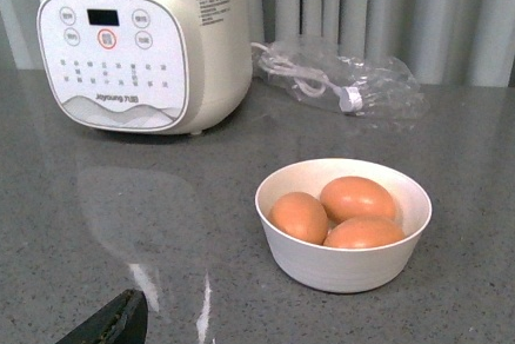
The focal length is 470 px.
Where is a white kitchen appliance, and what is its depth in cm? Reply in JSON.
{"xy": [144, 38], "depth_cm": 43.2}
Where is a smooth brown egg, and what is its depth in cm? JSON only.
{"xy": [298, 215], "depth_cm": 31.2}
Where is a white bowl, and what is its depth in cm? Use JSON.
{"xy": [327, 269], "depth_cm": 28.5}
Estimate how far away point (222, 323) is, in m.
0.282
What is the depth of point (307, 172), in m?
0.362
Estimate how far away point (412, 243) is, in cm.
28.7
